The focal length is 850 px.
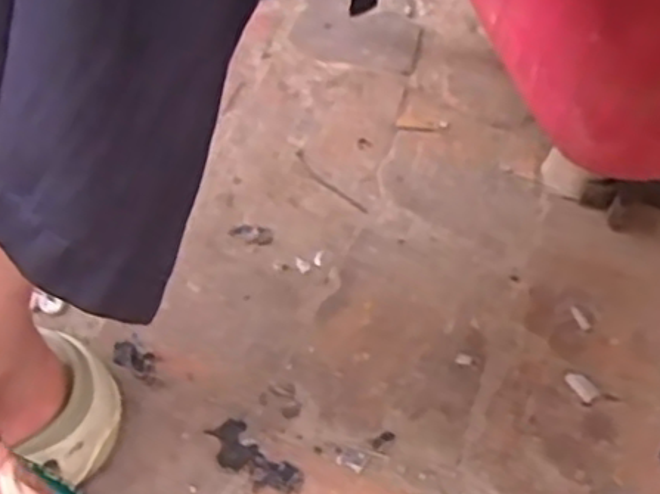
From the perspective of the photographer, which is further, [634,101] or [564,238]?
[564,238]

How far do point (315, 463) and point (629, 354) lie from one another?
0.219 m

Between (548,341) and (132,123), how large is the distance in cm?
36.5

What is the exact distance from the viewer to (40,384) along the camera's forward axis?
414 mm

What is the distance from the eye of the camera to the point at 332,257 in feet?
1.907

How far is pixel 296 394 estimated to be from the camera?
0.502m

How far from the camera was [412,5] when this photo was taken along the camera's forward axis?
0.790m

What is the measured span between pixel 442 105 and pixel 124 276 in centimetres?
45.4

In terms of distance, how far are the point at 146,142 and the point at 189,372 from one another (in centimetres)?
26.7

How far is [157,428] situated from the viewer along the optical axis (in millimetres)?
477

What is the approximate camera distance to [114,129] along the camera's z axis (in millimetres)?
254

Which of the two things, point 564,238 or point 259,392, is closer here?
point 259,392

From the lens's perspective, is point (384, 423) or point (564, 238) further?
point (564, 238)

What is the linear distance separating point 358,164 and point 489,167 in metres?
0.099

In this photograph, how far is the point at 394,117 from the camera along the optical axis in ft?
2.239

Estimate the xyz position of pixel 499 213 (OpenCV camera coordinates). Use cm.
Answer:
(12.2, -2.4, 62.5)

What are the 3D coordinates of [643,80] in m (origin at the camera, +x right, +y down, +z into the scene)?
(0.179, -0.096, 0.501)

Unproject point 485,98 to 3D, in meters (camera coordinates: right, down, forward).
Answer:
(0.124, -0.120, 0.697)

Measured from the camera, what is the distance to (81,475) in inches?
17.33

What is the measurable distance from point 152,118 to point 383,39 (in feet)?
1.645

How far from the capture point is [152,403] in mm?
487
